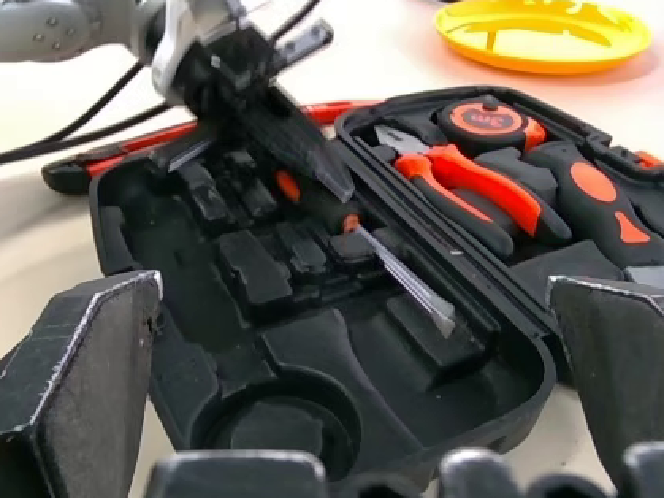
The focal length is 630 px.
what is distance between the spot at pixel (198, 233) and the spot at pixel (92, 311)
(in centimetres) No need to be exact. Reply in plain English.
Answer: The spot at pixel (92, 311) lies at a distance from the spot at pixel (198, 233) of about 25 cm.
what is distance between the spot at pixel (419, 446) and the spot at pixel (276, 160)
(in centimetres) No need to be exact. Reply in plain English.
Answer: The spot at pixel (276, 160) lies at a distance from the spot at pixel (419, 446) of about 19 cm.
what is distance between the spot at pixel (140, 168) and the spot at pixel (217, 413)
(in centimetres) No need to be exact. Reply in plain English.
Answer: The spot at pixel (217, 413) lies at a distance from the spot at pixel (140, 168) of about 18 cm.
Need to know if the spot at pixel (276, 160) is further from the camera than the spot at pixel (419, 446).
Answer: Yes
At what distance from the camera does the spot at pixel (198, 421) appear, in centimetres? No need to be exact. Reply in plain English.
Answer: The range from the camera to the spot at pixel (198, 421) is 21 cm.
